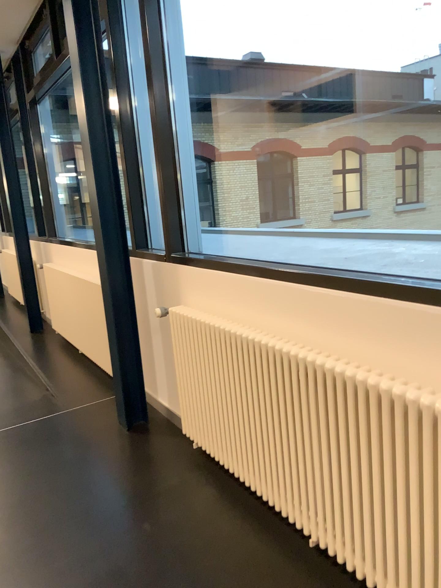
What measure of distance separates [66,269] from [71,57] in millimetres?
2035

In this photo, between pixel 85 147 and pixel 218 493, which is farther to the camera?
pixel 85 147

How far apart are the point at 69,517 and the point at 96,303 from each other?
1916 mm

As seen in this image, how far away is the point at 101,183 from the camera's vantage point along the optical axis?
288cm

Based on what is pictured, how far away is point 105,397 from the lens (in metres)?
3.66

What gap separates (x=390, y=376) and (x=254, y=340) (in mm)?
592

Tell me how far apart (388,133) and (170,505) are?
394cm

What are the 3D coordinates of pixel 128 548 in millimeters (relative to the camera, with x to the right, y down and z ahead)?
(-376, 1082, 2012)

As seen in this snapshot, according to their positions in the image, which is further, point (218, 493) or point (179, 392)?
point (179, 392)

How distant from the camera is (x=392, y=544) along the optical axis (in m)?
1.48

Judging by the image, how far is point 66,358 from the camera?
4641 mm

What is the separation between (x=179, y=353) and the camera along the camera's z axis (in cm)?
261

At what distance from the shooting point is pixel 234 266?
7.27ft

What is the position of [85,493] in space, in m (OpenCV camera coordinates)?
(-0.67, 1.03, 2.42)

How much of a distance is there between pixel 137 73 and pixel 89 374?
8.23ft

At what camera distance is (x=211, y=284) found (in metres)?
2.42

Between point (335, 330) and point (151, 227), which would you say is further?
point (151, 227)

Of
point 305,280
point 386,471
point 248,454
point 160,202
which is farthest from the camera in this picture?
point 160,202

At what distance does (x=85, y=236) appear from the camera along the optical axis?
13.9 ft

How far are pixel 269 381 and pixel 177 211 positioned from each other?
1327 mm

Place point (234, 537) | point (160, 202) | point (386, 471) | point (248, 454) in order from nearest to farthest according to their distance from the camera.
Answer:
point (386, 471) < point (234, 537) < point (248, 454) < point (160, 202)

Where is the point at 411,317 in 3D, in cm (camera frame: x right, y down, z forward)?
(56, 9, 141)

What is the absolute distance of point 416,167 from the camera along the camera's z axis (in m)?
4.62
